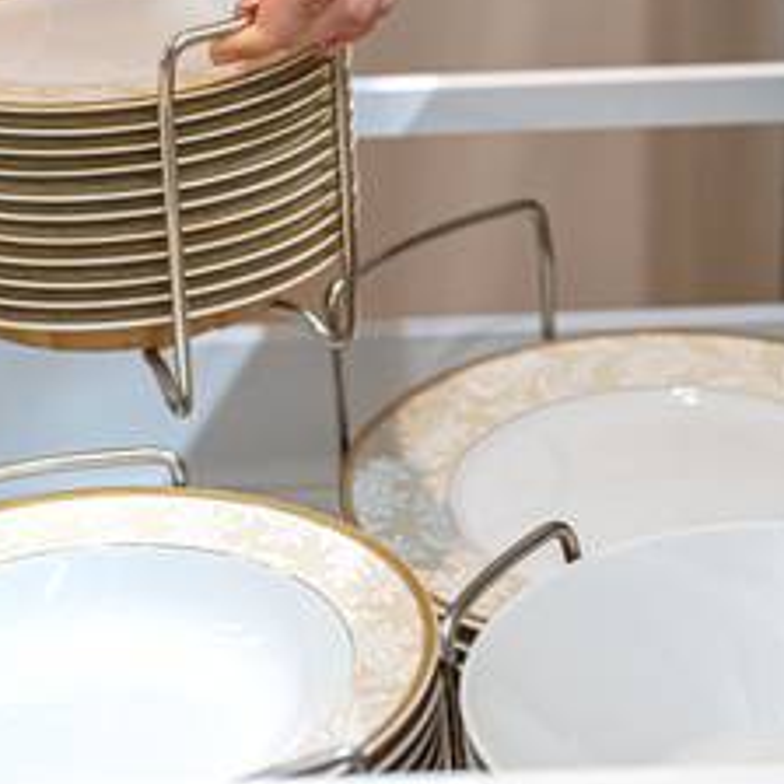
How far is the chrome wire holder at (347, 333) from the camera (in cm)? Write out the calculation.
Endpoints: (541, 201), (344, 518)
Actual span: about 15.6 cm
Span in pixels = sqrt((541 - 344)^2 + (518 - 201)^2) = 373 px
Focal length: about 2690 px
Distance = focal length * actual span / span in pixels = 2690 * 15.6 / 373 = 112.5 cm
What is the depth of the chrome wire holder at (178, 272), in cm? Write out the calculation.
Endpoints: (201, 24), (188, 416)
Actual span: about 14.7 cm
Span in pixels = sqrt((201 - 188)^2 + (416 - 24)^2) = 392 px
Distance = focal length * actual span / span in pixels = 2690 * 14.7 / 392 = 100.9 cm
